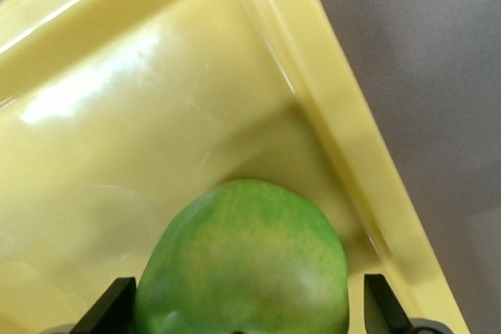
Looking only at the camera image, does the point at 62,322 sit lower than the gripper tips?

Yes.

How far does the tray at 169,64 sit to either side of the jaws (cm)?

My estimate is 3.1 centimeters to the left.

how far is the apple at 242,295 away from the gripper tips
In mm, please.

roughly 51 millimeters

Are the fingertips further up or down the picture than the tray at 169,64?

The fingertips are further down in the picture.

